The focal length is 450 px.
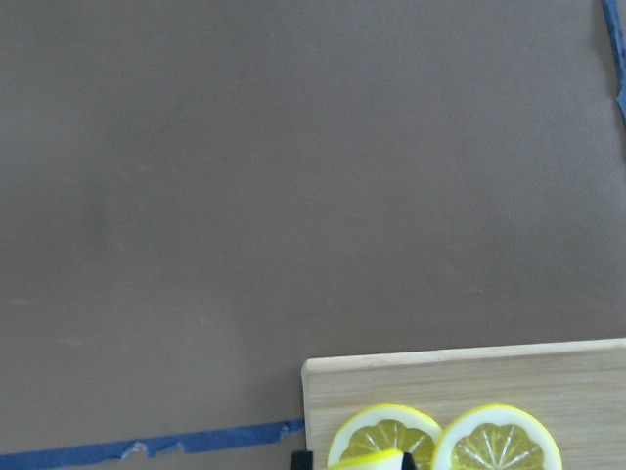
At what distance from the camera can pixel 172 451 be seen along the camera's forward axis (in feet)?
0.765

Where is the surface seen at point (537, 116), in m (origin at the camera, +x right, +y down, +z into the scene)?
(0.116, -0.061, 0.235)

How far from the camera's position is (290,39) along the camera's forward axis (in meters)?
0.245

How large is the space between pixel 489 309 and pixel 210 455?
6.33 inches

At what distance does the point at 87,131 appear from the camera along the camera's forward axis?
0.248m

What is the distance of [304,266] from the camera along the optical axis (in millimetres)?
237

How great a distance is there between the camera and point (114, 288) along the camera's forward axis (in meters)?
0.241

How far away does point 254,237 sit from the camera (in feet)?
0.784

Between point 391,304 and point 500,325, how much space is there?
0.055 meters

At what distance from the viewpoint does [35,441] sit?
238 millimetres

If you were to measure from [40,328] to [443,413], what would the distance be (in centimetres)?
21.1

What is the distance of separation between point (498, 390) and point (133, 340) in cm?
18.4

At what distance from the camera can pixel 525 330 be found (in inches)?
8.98

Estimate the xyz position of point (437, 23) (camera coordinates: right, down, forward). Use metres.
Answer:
(0.066, -0.113, 0.242)

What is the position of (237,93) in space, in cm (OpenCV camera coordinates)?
(-4.2, -7.6, 24.5)

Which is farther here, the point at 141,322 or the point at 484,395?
the point at 141,322

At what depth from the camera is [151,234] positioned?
0.242 metres

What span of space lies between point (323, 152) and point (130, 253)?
0.116 metres

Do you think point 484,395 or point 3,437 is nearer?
point 484,395

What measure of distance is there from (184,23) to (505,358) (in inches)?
9.43
